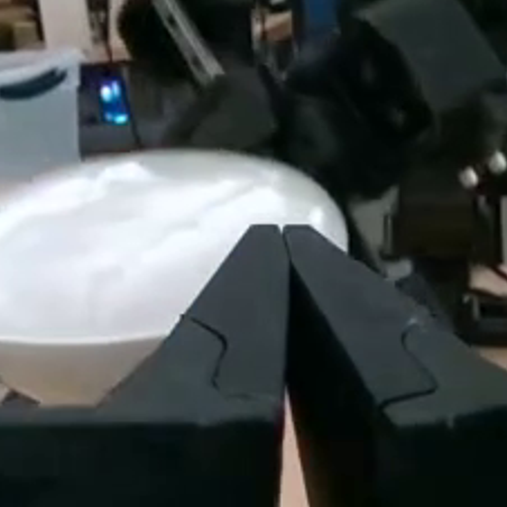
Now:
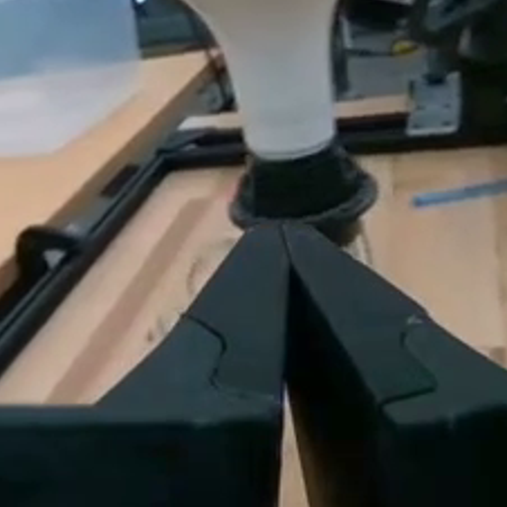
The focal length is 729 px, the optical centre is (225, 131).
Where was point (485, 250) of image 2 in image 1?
hidden
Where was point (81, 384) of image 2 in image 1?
out of view
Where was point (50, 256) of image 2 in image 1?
out of view
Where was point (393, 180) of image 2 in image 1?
hidden
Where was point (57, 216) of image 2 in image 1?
out of view
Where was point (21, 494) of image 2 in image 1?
on the gripper
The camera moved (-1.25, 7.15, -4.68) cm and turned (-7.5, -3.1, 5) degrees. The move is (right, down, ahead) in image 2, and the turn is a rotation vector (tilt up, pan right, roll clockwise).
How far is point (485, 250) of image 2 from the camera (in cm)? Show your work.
In image 1: hidden, so can't triangulate
Depth by eye ≈ 54.5 cm
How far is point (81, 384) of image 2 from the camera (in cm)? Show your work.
In image 1: out of view, so can't triangulate
Depth by eye ≈ 49.9 cm
